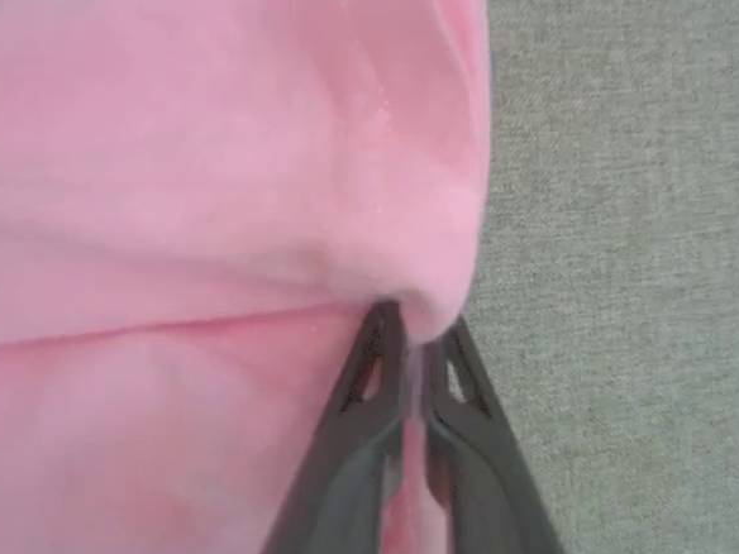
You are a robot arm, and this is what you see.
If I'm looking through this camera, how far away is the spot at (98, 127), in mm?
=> 111 mm
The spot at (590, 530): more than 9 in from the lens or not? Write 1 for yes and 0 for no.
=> 0
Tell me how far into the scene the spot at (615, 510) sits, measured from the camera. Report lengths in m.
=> 0.135 m
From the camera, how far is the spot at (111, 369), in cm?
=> 11.5 cm
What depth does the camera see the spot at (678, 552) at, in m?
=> 0.139 m
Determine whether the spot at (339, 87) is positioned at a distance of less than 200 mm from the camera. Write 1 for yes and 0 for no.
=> 1
